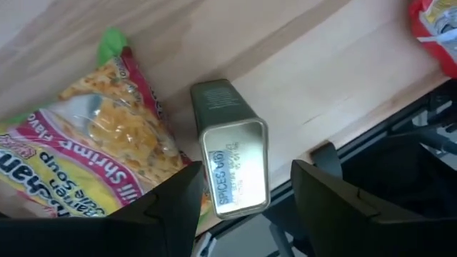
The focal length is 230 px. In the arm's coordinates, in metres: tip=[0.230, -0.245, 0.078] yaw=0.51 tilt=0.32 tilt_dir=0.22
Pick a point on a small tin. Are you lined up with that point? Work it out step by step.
Small tin: pixel (232, 129)
Spot straight below the gripper: (243, 159)
Offset right in the image ≈ -0.006 m
Offset up in the image ≈ 0.018 m
Image right, in the arm's axes = (cos(yaw), sin(yaw)) = (cos(0.51), sin(0.51)) = (0.873, 0.488)
Image up, in the arm's axes = (-sin(yaw), cos(yaw)) = (-0.488, 0.873)
Move = offset right × image right + offset up × image up = -0.006 × (0.873, 0.488) + 0.018 × (-0.488, 0.873) = (-0.014, 0.013) m
Goal = tip + move = (0.230, -0.245) + (-0.014, 0.013) = (0.216, -0.232) m
Length of the move = √((-0.014)² + 0.013²) = 0.019 m
Lined up (within 0.02 m)? 0.019 < 0.02, so yes
